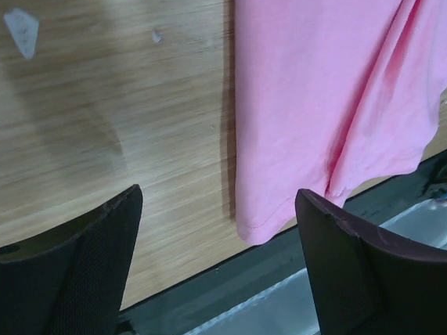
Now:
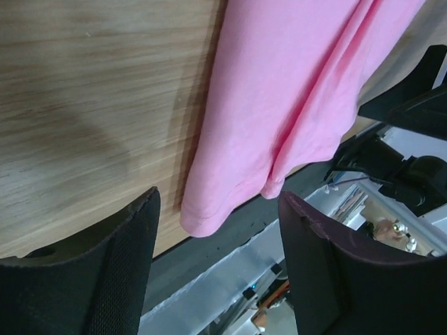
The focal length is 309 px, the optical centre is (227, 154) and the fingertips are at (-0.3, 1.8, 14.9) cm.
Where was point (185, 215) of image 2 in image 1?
[239, 224]
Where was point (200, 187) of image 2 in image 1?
[243, 200]
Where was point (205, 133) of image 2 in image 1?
[238, 153]
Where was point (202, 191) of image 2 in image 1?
[246, 203]
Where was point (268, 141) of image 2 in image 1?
[318, 156]
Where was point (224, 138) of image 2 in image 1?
[255, 157]
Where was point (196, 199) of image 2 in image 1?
[243, 210]
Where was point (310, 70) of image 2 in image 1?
[353, 84]
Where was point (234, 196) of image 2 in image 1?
[286, 209]
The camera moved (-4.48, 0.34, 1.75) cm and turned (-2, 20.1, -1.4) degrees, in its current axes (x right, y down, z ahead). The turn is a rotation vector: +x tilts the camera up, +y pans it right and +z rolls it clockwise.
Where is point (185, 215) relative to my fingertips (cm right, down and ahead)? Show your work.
Match in image 1: (239, 224)
Lens distortion: small
Corrected for the turn = (239, 224) rotated by (2, -20.1, 1.4) degrees = (126, 215)
Shift in x = 126 - 185 = -59 px
Pixels from centre = 126 - 227 = -101 px
Depth = (focal length * move right - pixels from centre * move ahead) / shift = (309 * (-4.48) - (-101) * 1.75) / (-59) = (-1384.32 - (-176.75)) / (-59) = -1207.57 / (-59) = 20.5 cm
Right of the camera = (x - centre x) * depth / focal length = (185 - 227) * 20.5 / 309 = -2.8 cm
Down from the camera = (y - centre y) * depth / focal length = (215 - 154) * 20.5 / 309 = 4.0 cm
From the fingertips = (right, down, depth) - fingertips = (-2.8, 4.0, 20.5) - (-0.3, 1.8, 14.9) = (-2.5, 2.2, 5.6) cm
Between the fingers? no
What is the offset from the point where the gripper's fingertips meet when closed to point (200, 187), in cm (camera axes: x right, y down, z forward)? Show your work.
Match in image 1: (243, 200)
Lens distortion: small
Corrected for the turn = (243, 200) rotated by (2, -20.1, 1.4) degrees = (131, 190)
Shift in x = 131 - 200 = -69 px
Pixels from centre = 131 - 227 = -96 px
Depth = (focal length * move right - pixels from centre * move ahead) / shift = (309 * (-4.48) - (-96) * 1.75) / (-69) = (-1384.32 - (-168)) / (-69) = -1216.32 / (-69) = 17.6 cm
Right of the camera = (x - centre x) * depth / focal length = (200 - 227) * 17.6 / 309 = -1.5 cm
Down from the camera = (y - centre y) * depth / focal length = (187 - 154) * 17.6 / 309 = 1.9 cm
From the fingertips = (right, down, depth) - fingertips = (-1.5, 1.9, 17.6) - (-0.3, 1.8, 14.9) = (-1.2, 0.1, 2.7) cm
Between the fingers? no
